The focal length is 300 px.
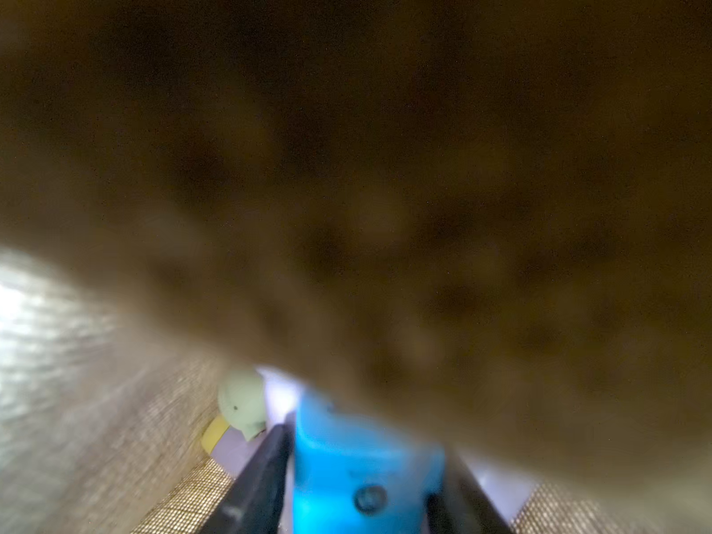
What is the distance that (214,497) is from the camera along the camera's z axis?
0.506 feet

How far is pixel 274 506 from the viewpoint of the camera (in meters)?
0.077

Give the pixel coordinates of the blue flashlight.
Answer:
[337,481]

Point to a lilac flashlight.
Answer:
(233,450)

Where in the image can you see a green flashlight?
(242, 401)

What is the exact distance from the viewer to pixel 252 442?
0.145 m

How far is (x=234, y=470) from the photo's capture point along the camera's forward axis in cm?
15.4

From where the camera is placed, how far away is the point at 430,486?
0.066 m

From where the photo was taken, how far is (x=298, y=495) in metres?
0.074

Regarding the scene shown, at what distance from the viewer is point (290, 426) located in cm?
8.1

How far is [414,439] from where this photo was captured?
0.061 metres
